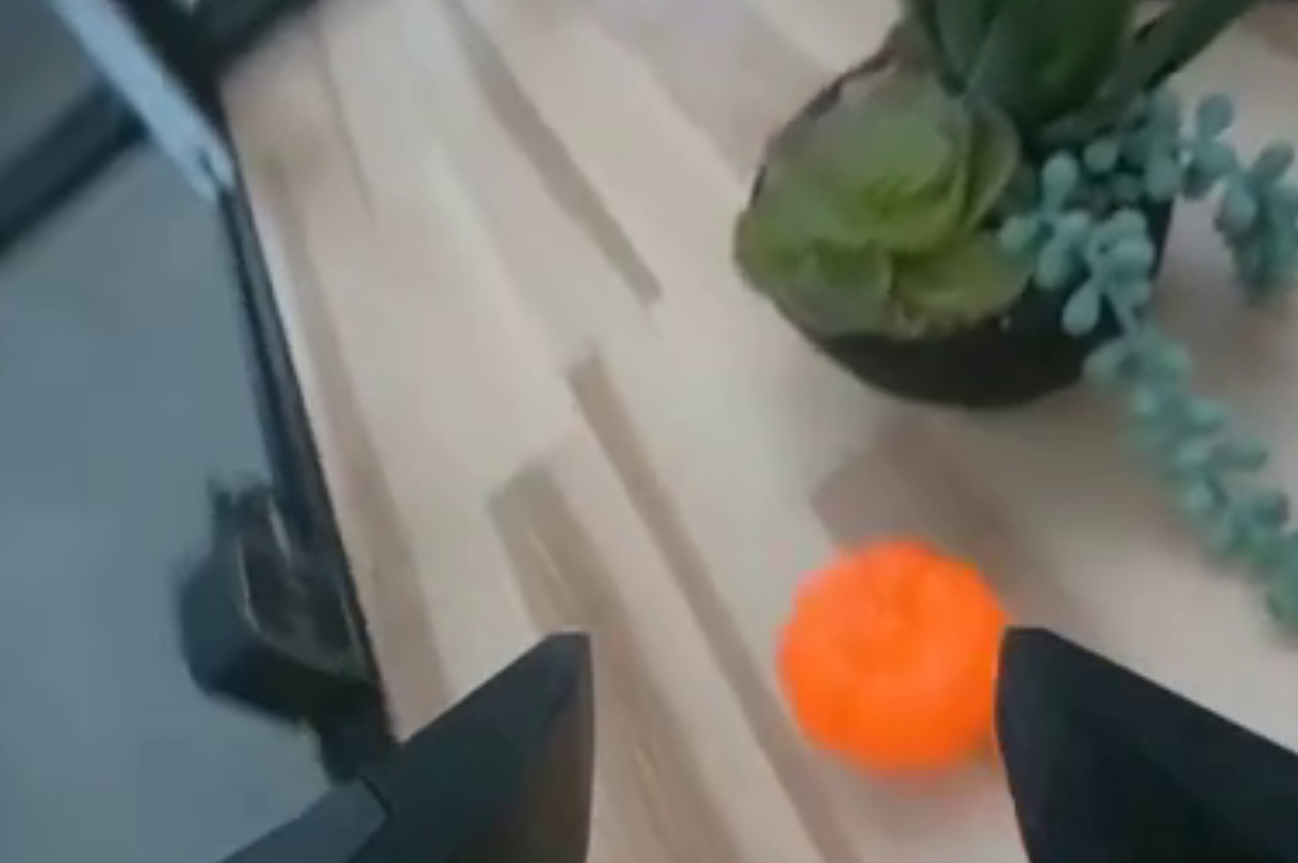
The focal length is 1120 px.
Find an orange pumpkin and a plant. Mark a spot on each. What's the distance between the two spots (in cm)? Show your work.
Orange pumpkin: pixel (888, 643), depth ≈ 23.8 cm
Plant: pixel (868, 250), depth ≈ 24.3 cm
Offset in the image plane ≈ 8.5 cm
Depth offset = 24.3 - 23.8 = 0.5 cm
Distance = √(offset in the image plane² + depth offset²) = √(8.5² + 0.5²) = 8.5 cm
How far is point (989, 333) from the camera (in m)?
0.24
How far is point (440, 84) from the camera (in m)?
0.51
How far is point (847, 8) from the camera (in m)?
0.40
